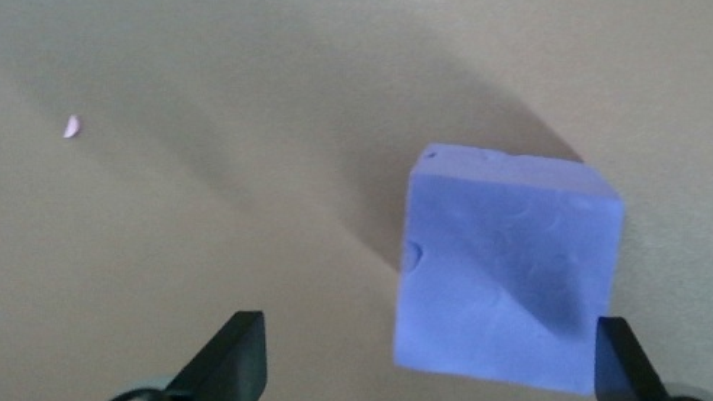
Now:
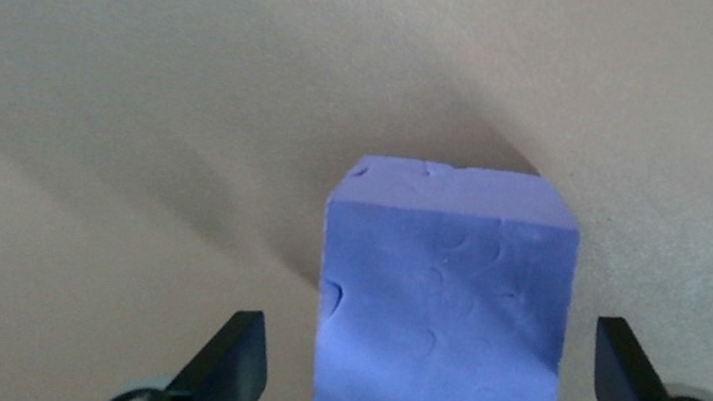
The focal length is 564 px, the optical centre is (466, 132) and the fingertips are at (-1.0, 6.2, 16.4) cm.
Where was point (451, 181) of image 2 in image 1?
[508, 164]
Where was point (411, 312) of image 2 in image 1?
[480, 269]
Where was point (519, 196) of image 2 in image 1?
[568, 176]
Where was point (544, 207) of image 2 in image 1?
[590, 186]
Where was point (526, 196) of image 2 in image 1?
[574, 177]
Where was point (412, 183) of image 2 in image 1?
[476, 164]
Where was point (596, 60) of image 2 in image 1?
[634, 60]
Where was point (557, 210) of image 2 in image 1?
[602, 189]
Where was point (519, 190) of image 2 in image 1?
[567, 172]
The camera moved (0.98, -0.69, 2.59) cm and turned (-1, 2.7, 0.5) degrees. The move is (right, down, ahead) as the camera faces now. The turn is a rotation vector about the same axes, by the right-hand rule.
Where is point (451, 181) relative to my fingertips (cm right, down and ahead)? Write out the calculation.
Match in image 1: (508, 164)
Lens distortion: small
With the camera's turn undone = (508, 164) rotated by (1, -2.7, -0.5) degrees = (482, 154)
Disparity in x = 482 − 451 = 31 px
Pixels from centre = 482 − 466 = 16 px
Depth = (focal length × move right − pixels from centre × move ahead) / disparity = (564 × 0.98 − 16 × 2.59) / 31 = (552.72 − 41.44) / 31 = 511.28 / 31 = 16.5 cm
Right of the camera = (x − centre x) × depth / focal length = (451 − 466) × 16.5 / 564 = -0.4 cm
Down from the camera = (y − centre y) × depth / focal length = (181 − 132) × 16.5 / 564 = 1.4 cm
From the fingertips = (right, down, depth) − fingertips = (-0.4, 1.4, 16.5) − (-1.0, 6.2, 16.4) = (0.6, -4.8, 0.1) cm
Between the fingers? no
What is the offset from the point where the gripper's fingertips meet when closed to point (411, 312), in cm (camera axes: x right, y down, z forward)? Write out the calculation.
Match in image 1: (480, 269)
Lens distortion: small
With the camera's turn undone = (480, 269) rotated by (1, -2.7, -0.5) degrees = (455, 259)
Disparity in y = 259 − 312 = -53 px
Pixels from centre = 259 − 132 = 127 px
Depth = (focal length × move down − pixels from centre × move ahead) / disparity = (564 × (-0.69) − 127 × 2.59) / (-53) = (-389.16 − 328.93) / (-53) = -718.09 / (-53) = 13.5 cm
Right of the camera = (x − centre x) × depth / focal length = (411 − 466) × 13.5 / 564 = -1.3 cm
Down from the camera = (y − centre y) × depth / focal length = (312 − 132) × 13.5 / 564 = 4.3 cm
From the fingertips = (right, down, depth) − fingertips = (-1.3, 4.3, 13.5) − (-1.0, 6.2, 16.4) = (-0.3, -1.9, -2.9) cm
Between the fingers? no
